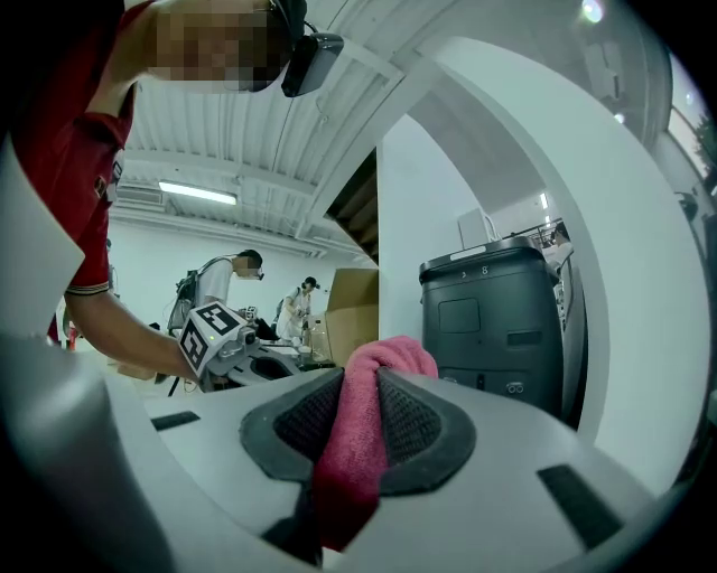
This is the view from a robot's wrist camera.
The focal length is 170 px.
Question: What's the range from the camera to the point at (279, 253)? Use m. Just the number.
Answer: 3.450

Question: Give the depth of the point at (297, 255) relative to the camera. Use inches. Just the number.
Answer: 143.3

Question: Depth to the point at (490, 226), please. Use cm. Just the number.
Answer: 140.8

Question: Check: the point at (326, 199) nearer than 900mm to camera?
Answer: no

